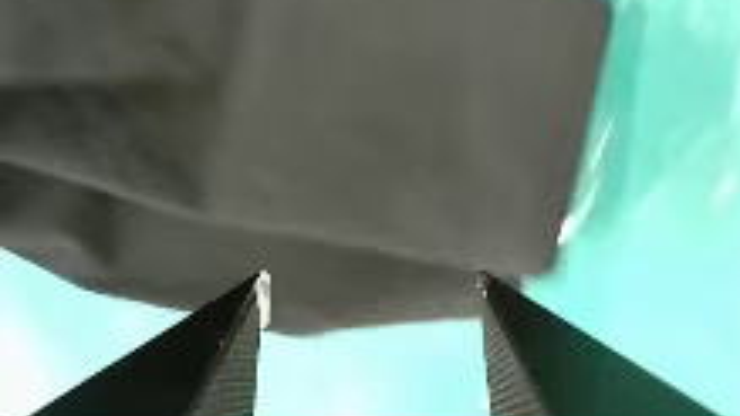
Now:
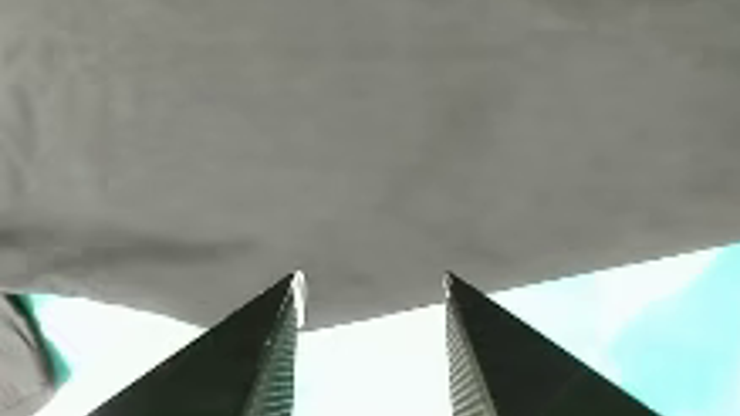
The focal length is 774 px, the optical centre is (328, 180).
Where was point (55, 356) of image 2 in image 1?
out of view
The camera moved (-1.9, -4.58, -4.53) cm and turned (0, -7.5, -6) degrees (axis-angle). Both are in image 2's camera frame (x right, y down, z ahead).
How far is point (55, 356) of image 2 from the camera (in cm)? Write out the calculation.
Same point in image 1: out of view, so can't triangulate
Depth ~ 45.3 cm
